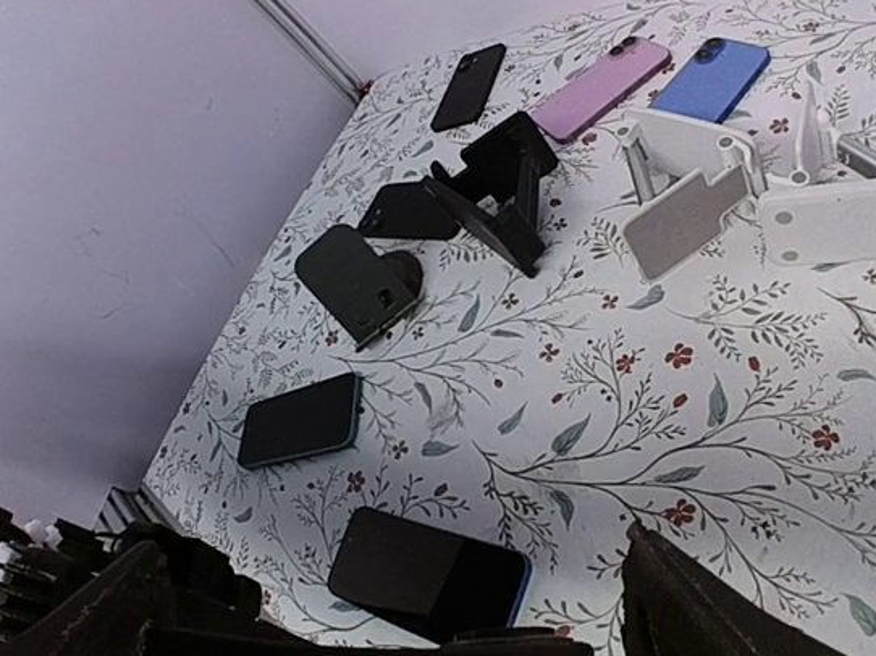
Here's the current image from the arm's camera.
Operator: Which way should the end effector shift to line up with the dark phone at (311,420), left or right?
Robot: Left
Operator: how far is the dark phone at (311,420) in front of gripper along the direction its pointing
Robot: 319 mm
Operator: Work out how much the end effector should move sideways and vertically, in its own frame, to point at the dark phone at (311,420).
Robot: Left 69 mm and down 216 mm
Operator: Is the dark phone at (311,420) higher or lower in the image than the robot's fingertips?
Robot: Higher
